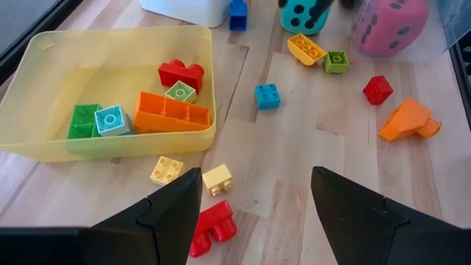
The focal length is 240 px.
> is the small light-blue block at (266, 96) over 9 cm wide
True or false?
false
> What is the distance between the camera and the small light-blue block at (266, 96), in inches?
13.9 in
